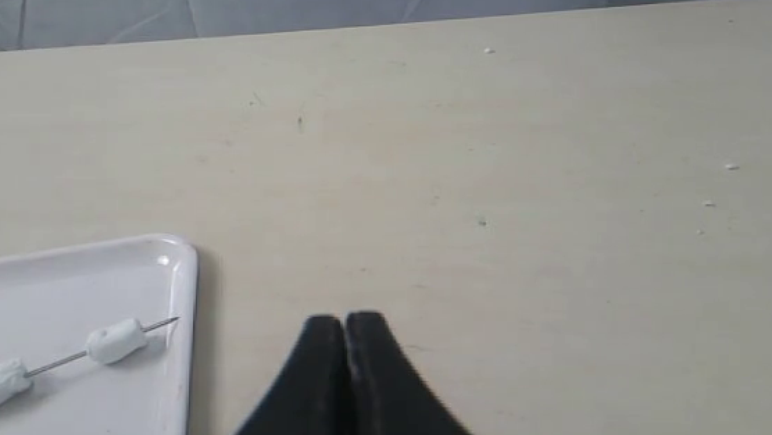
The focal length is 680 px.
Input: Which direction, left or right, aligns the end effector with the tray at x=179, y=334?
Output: left
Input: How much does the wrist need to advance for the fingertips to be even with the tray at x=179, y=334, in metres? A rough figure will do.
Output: 0.22
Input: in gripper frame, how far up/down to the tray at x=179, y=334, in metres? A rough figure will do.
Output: 0.13 down
